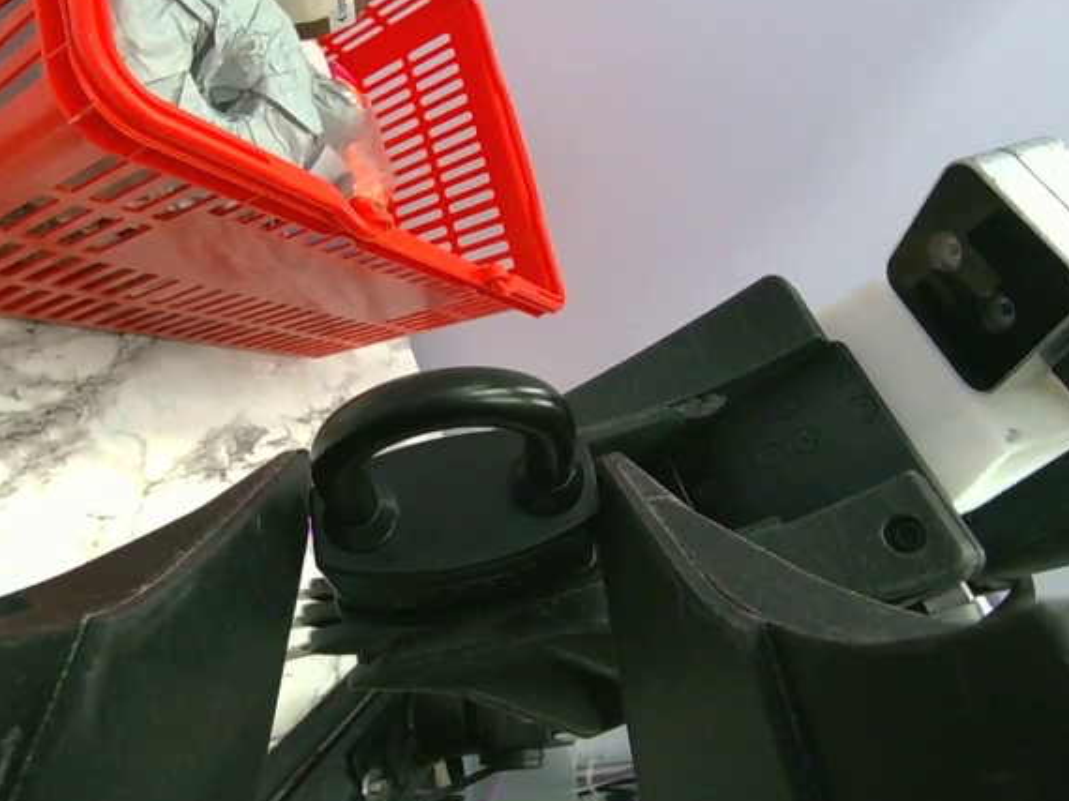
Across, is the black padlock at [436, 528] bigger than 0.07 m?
No.
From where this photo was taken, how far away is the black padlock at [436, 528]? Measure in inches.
5.1 in.
